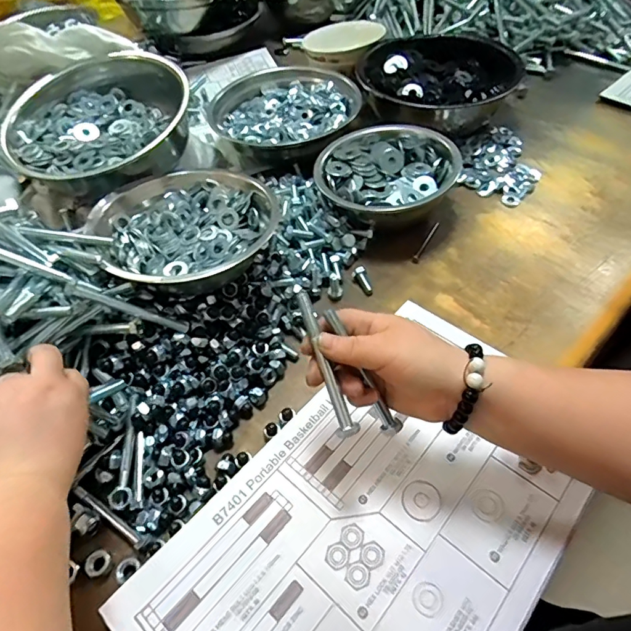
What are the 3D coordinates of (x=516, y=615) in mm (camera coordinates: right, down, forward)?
(136, 204, 306)

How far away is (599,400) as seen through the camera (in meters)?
0.279

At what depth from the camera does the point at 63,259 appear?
1.351ft

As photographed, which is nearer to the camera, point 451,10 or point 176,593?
point 176,593

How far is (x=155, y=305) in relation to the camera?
0.433m

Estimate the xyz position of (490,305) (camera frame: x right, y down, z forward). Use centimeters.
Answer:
(19.3, -1.1, 49.6)

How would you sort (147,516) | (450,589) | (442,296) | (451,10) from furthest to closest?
(451,10) > (442,296) > (147,516) > (450,589)

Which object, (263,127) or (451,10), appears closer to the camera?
(263,127)

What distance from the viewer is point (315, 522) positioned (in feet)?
1.171

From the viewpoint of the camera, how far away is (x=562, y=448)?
0.285m

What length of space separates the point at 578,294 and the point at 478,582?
323 mm

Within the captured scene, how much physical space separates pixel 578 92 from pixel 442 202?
409 millimetres

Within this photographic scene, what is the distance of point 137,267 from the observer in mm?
428

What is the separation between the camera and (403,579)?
12.94 inches

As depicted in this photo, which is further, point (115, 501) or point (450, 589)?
point (115, 501)

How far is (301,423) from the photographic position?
411 millimetres

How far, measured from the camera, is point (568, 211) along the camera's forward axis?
580mm

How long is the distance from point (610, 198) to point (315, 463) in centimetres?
52.6

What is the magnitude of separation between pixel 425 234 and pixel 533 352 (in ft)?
0.631

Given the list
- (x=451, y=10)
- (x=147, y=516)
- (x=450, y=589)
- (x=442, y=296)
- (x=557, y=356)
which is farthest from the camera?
(x=451, y=10)

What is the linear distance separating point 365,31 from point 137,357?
2.248 feet

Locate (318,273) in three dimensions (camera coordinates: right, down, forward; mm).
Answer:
(4, -48, 521)

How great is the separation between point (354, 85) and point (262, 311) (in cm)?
42.7
